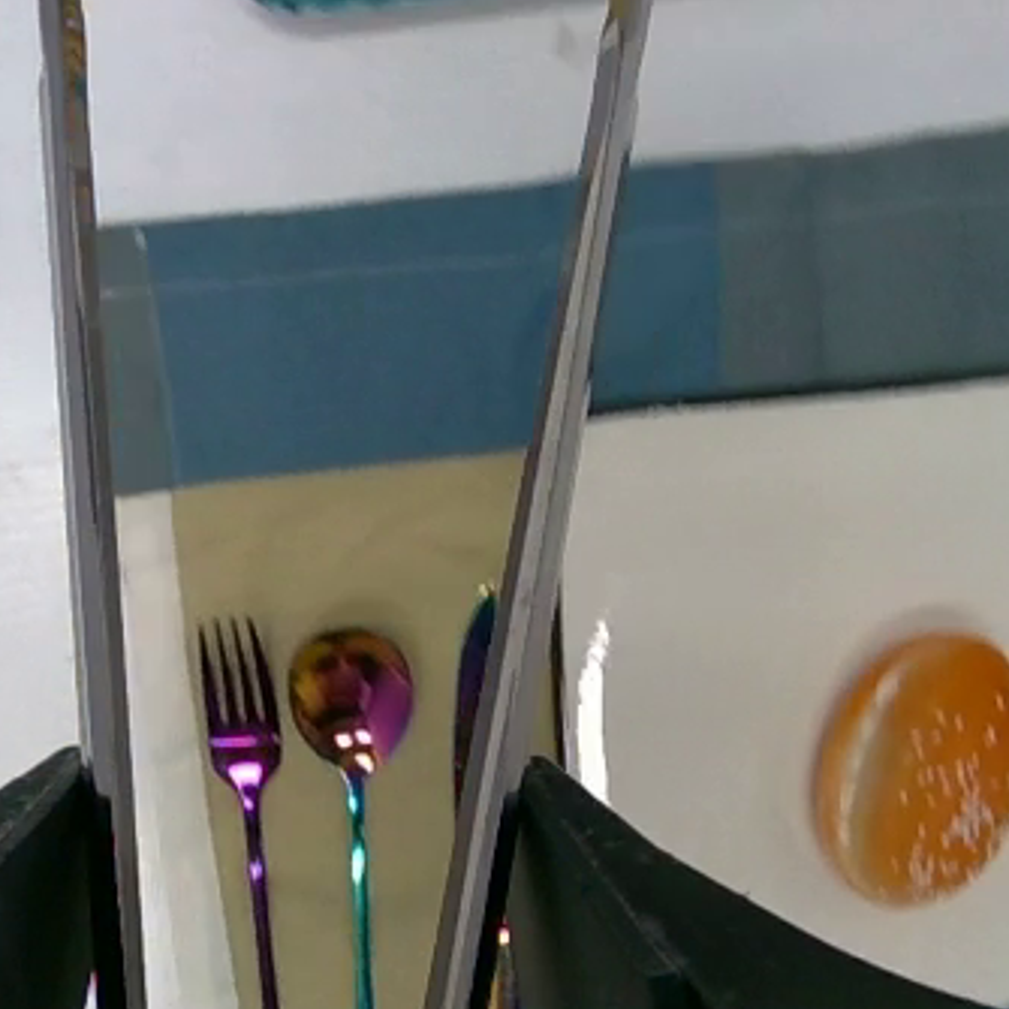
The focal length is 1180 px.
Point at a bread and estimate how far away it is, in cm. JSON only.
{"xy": [923, 769], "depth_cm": 34.1}
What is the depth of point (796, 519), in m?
0.362
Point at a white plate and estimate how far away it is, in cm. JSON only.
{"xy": [769, 537], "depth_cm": 36.3}
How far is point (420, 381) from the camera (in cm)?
37.1
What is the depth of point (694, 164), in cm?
36.0
